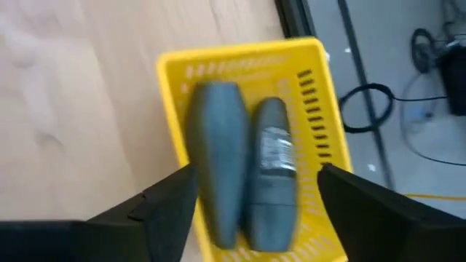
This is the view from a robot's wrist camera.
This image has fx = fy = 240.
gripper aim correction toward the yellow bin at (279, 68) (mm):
right 22, up 40
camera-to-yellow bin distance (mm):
170
